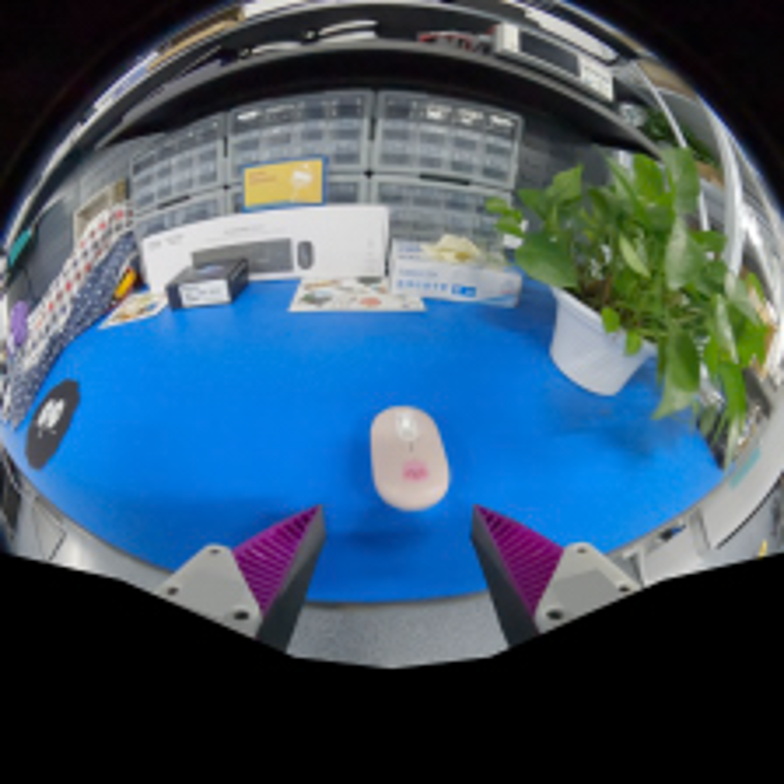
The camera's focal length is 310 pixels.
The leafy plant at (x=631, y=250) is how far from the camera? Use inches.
7.1 inches.
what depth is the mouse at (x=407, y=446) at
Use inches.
9.3 inches.
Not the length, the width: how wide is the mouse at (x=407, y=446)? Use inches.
2.2 inches.
